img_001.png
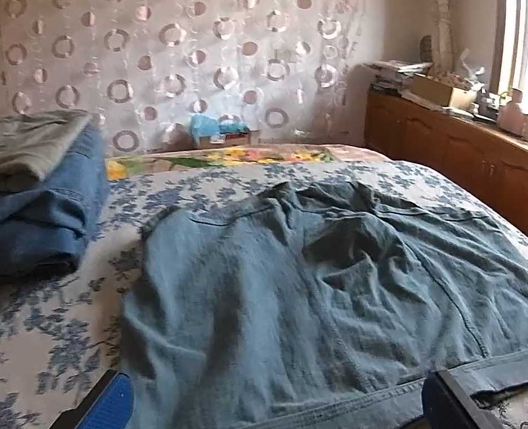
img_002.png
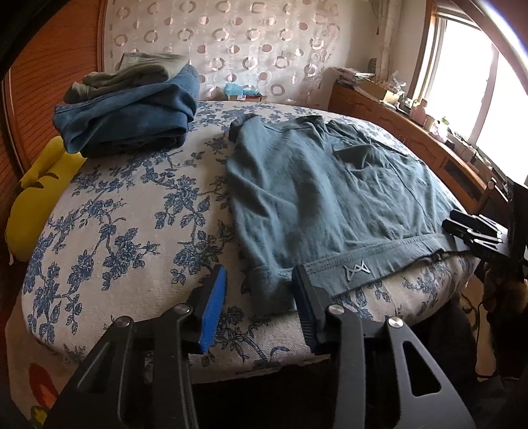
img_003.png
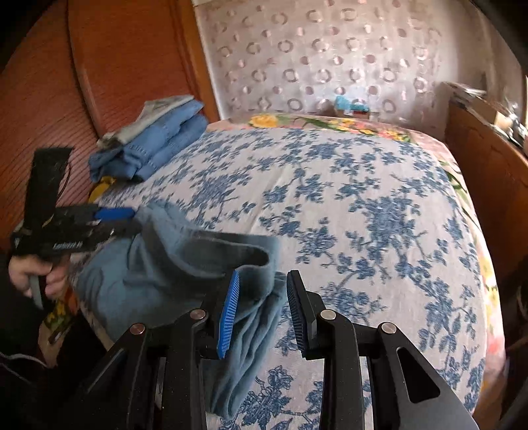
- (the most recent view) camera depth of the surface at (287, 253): 0.6 ft
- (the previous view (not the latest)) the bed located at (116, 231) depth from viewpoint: 0.4 ft
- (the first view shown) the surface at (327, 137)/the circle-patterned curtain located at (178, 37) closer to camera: the circle-patterned curtain located at (178, 37)
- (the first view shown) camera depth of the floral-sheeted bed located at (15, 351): 0.6 ft
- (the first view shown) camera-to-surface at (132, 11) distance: 5.3 ft
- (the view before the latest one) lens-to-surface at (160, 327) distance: 0.2 ft
